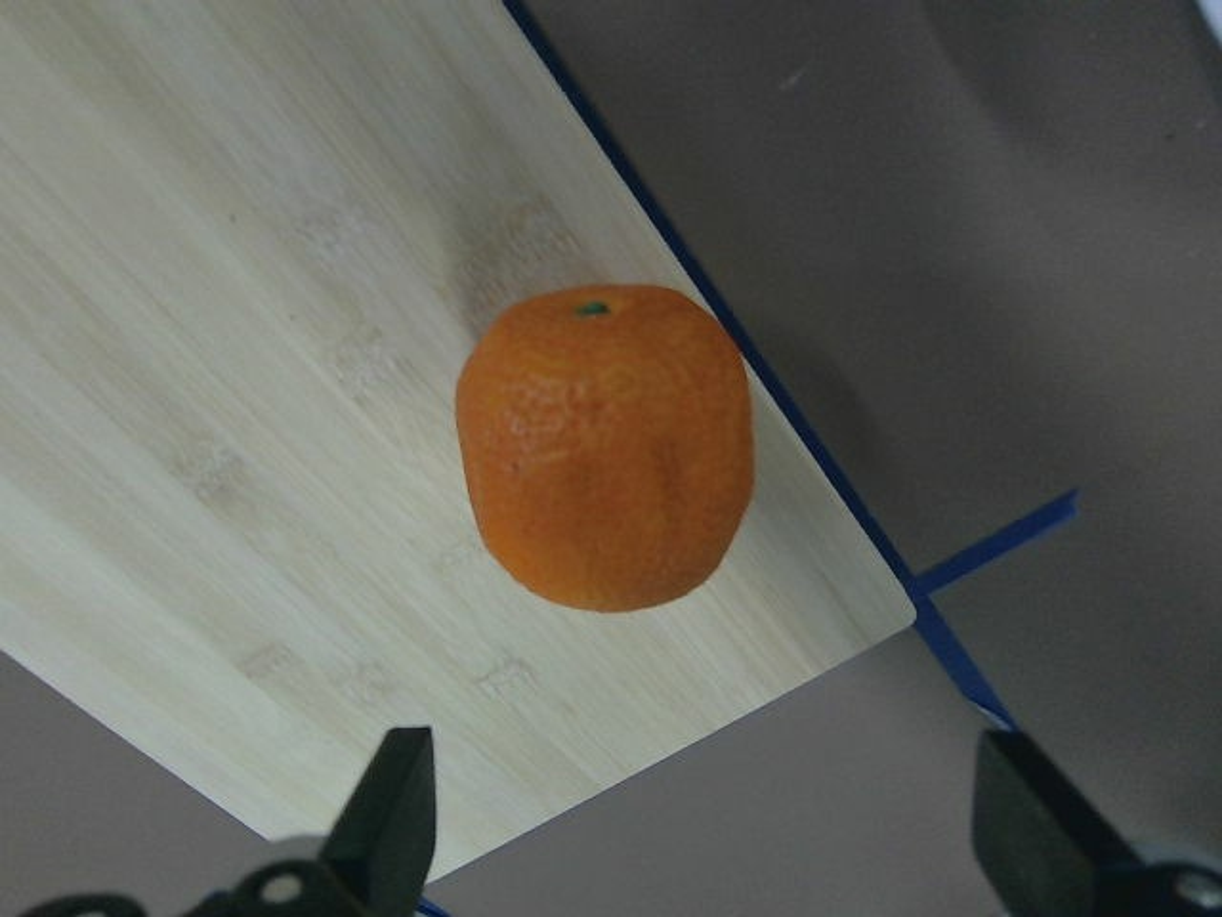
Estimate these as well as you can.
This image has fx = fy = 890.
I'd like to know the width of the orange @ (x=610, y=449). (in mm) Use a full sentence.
The orange @ (x=610, y=449) has a width of 68 mm.
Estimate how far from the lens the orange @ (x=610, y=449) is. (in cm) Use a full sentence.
Seen from the camera, the orange @ (x=610, y=449) lies at a depth of 19 cm.
